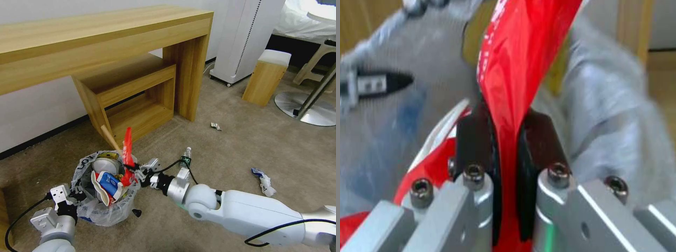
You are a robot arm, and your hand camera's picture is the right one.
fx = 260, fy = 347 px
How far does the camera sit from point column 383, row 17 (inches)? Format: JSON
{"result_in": 31.0}
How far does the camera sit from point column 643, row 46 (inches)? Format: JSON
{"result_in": 20.2}
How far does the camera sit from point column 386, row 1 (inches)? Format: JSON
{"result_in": 31.4}
